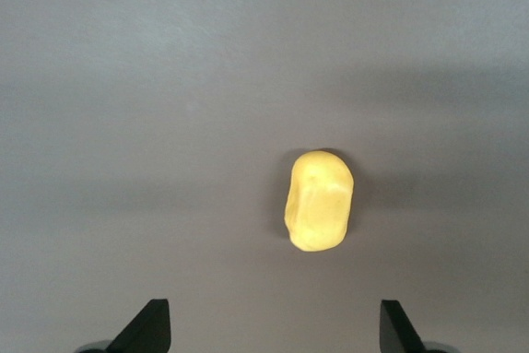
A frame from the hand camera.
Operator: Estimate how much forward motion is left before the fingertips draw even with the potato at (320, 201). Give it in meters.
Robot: Approximately 0.135 m.
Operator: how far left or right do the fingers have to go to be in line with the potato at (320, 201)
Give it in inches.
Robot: Roughly 1.1 in right for the potato at (320, 201).
